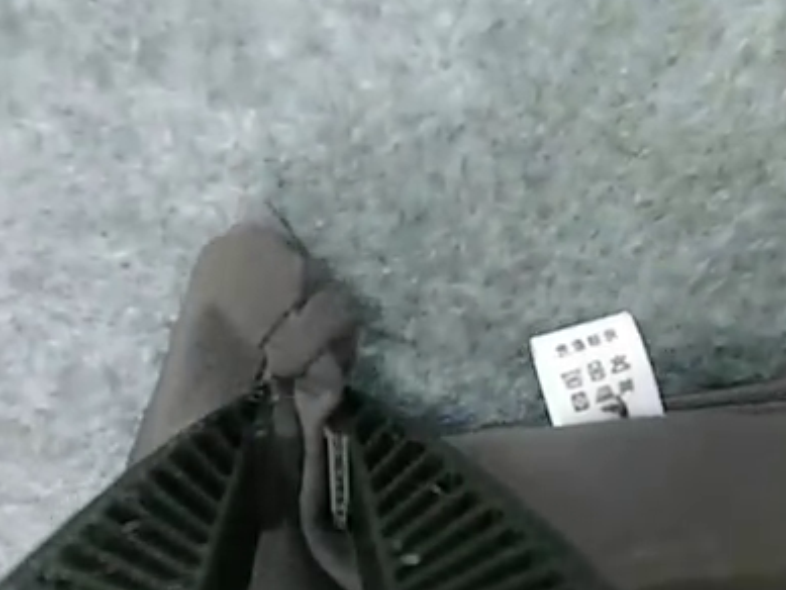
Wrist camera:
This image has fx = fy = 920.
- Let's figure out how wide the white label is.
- 16 mm.
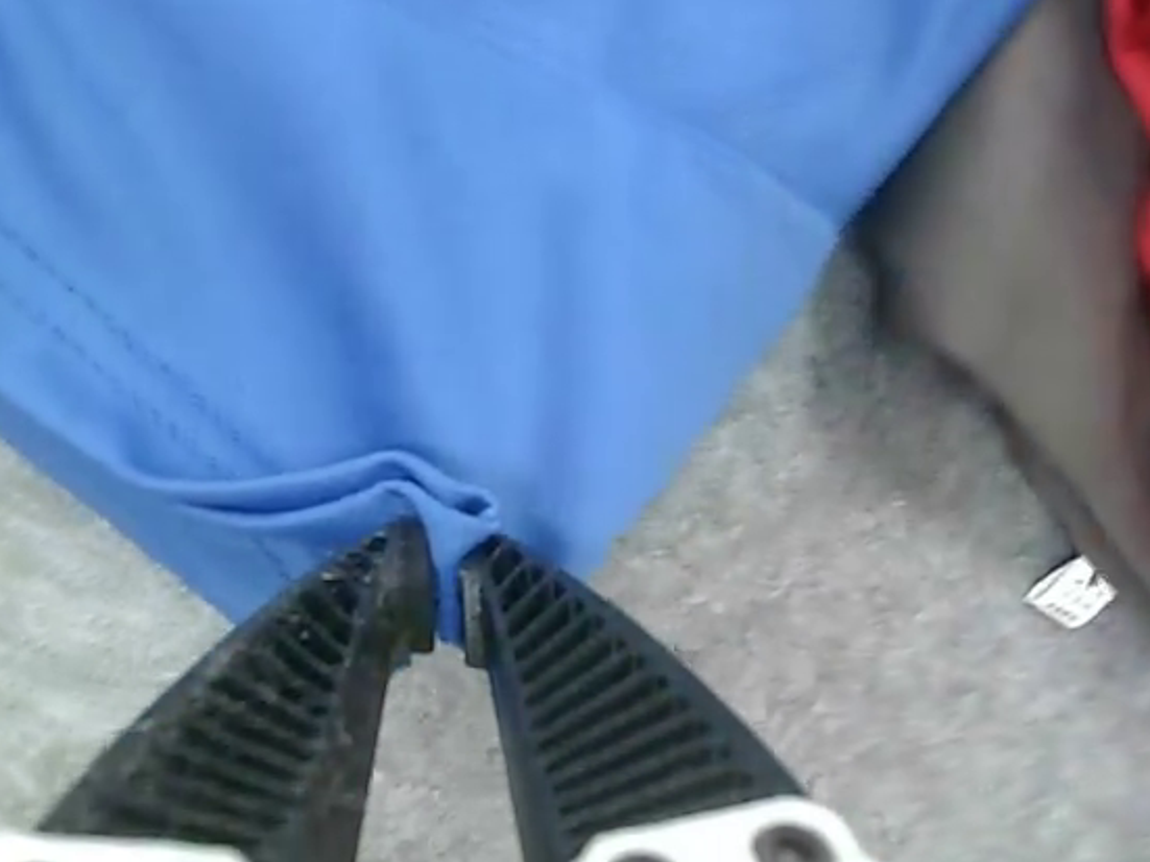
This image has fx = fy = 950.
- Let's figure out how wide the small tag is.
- 14 mm.
